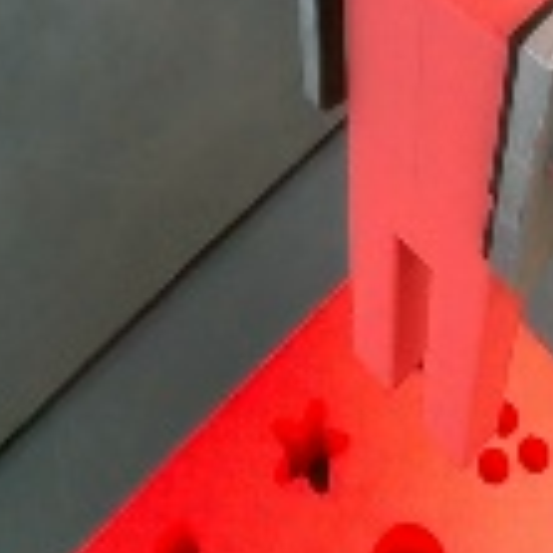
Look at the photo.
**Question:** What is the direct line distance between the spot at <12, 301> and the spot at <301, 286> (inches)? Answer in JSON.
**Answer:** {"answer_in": 6}

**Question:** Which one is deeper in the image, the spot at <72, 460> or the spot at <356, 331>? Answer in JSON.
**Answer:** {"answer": "spot at <72, 460>"}

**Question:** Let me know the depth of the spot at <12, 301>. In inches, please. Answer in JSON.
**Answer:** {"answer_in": 17}

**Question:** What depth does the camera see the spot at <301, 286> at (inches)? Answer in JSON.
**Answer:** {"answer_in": 18}

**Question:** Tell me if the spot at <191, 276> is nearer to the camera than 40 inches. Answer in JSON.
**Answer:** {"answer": true}

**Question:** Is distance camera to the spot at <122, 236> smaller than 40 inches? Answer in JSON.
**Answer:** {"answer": true}

